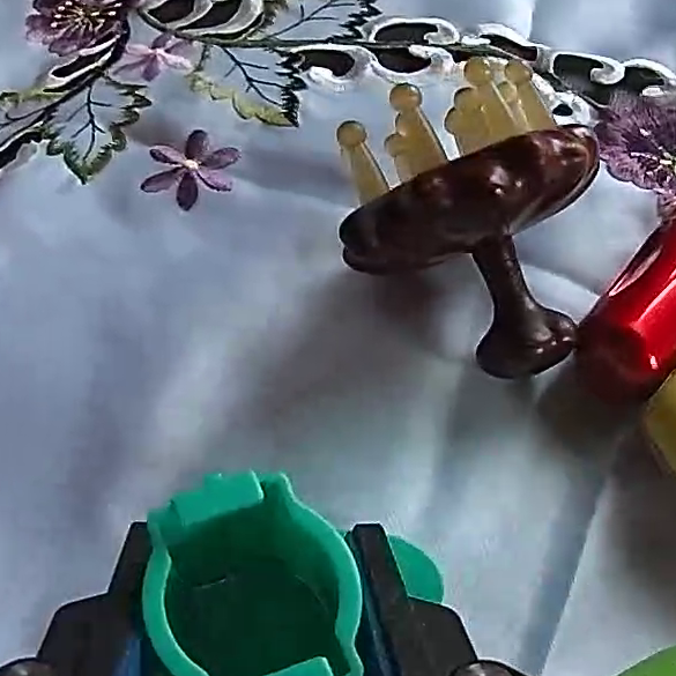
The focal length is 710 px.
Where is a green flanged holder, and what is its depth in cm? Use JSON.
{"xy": [247, 585], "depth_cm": 10.8}
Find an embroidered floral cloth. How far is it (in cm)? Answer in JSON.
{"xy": [49, 282], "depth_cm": 18.6}
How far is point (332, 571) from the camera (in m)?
0.09
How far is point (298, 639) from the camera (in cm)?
10.2
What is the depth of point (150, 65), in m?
0.23
